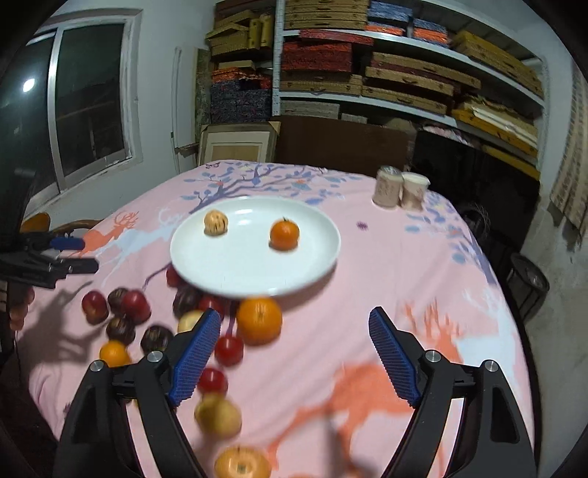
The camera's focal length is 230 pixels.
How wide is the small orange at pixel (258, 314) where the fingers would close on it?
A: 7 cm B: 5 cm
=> B
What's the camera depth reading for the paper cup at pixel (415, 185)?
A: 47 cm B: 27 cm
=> A
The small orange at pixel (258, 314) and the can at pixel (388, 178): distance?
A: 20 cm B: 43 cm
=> B
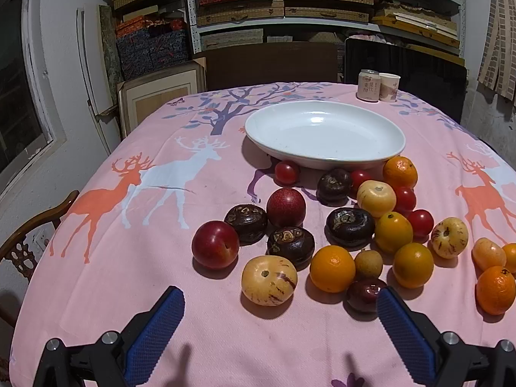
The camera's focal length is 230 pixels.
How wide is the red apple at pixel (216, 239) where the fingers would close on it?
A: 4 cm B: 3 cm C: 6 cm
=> A
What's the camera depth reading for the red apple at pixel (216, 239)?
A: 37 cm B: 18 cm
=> B
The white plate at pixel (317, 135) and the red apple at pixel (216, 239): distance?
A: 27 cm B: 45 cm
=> A
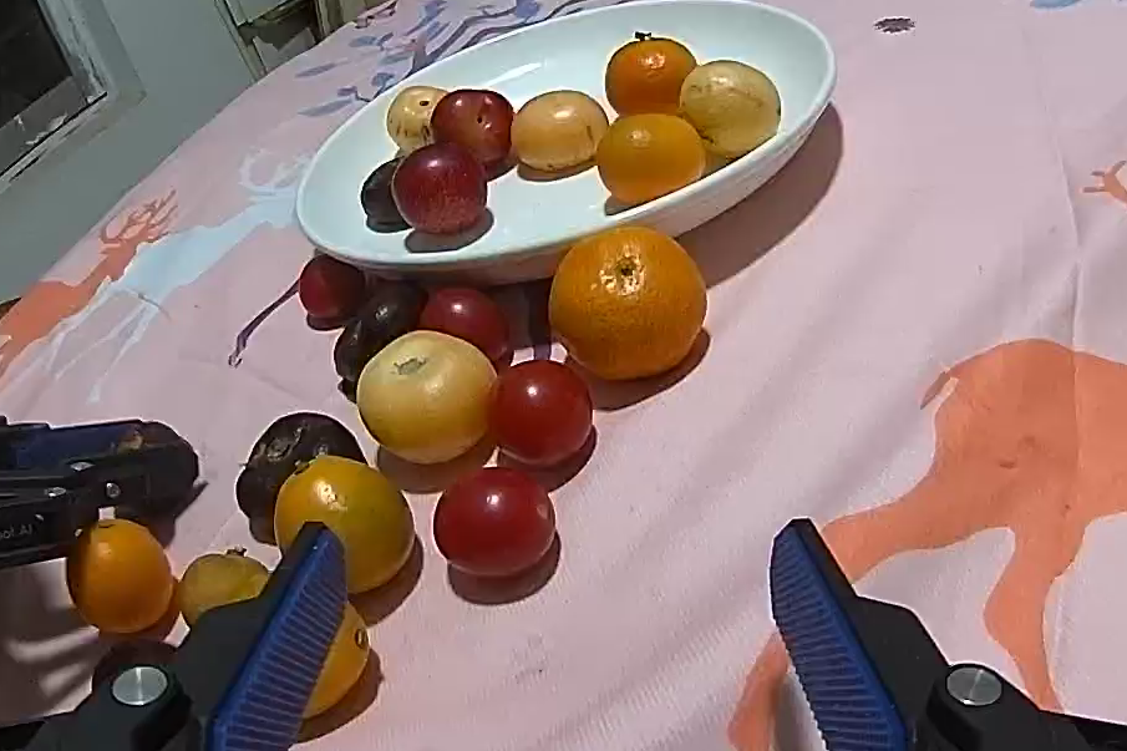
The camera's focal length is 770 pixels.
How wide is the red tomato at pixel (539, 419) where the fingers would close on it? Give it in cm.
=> 3 cm
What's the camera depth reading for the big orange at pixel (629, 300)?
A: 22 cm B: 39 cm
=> A
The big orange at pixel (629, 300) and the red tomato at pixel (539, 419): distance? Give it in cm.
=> 4 cm
